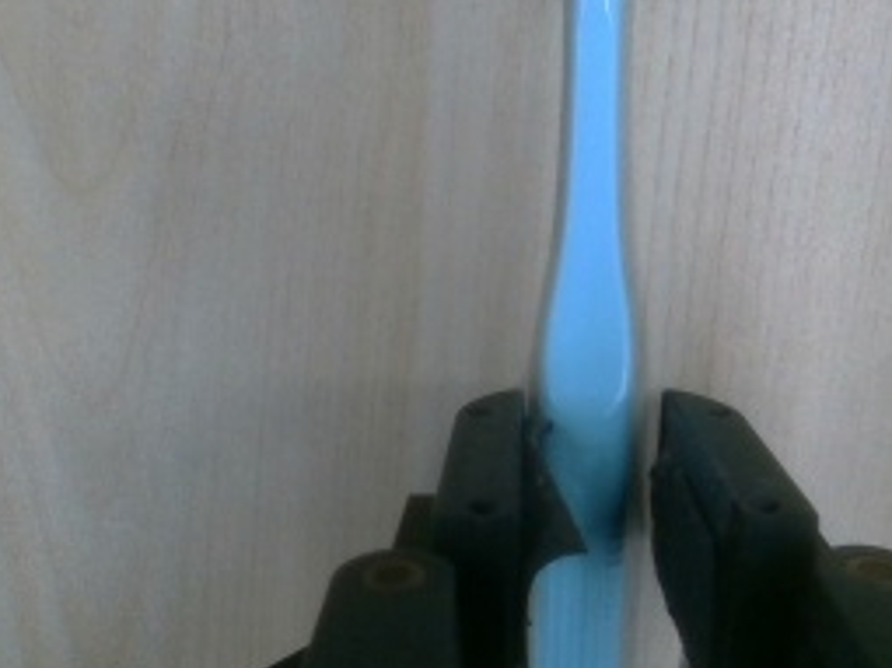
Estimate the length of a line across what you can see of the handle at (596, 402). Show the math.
Real size ≈ 1.1 cm
Opposite edges: (541, 400), (632, 404)
Size in the image = √((632 − 541)² + (404 − 400)²) = 91 px
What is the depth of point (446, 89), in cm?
10.4
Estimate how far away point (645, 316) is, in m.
0.107
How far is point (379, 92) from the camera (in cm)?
10.4
